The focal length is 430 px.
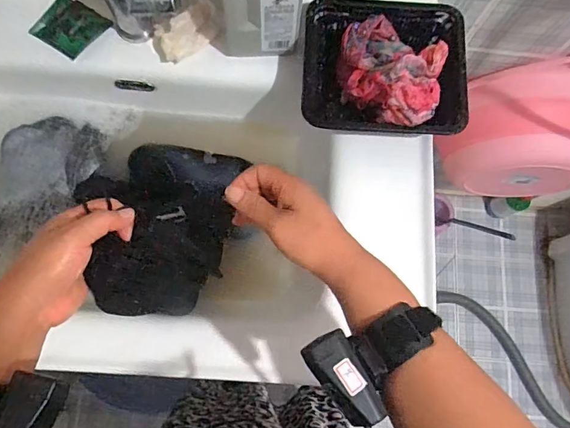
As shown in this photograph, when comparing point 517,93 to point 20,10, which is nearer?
point 20,10

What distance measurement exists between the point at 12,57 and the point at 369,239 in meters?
0.531

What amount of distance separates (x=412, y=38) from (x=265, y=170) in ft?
1.050

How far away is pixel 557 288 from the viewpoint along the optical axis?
4.243ft

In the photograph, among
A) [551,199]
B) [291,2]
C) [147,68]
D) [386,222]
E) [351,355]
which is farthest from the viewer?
[551,199]

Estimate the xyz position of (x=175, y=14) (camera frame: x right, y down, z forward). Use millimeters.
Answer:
(-134, -244, 532)

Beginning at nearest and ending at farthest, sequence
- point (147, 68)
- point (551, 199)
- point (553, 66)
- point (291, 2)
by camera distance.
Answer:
point (291, 2) < point (147, 68) < point (553, 66) < point (551, 199)

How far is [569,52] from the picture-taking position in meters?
0.655

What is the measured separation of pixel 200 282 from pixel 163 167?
0.174 m

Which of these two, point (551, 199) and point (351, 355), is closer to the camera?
point (351, 355)

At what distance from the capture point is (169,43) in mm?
550

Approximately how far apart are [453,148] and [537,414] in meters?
0.882

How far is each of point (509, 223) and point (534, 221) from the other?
7.3cm

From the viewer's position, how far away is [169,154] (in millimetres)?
625

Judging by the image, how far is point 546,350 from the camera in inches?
51.22

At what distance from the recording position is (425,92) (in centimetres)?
47.3

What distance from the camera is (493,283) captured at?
133.2cm

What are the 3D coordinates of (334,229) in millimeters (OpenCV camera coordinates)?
(40, 12, 347)

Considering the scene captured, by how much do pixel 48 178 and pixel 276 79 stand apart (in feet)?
1.143

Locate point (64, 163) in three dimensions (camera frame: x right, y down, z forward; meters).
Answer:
(-0.312, -0.071, 0.615)

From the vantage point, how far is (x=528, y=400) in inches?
48.40

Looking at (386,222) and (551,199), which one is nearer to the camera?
(386,222)

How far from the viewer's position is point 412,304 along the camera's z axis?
0.329 metres
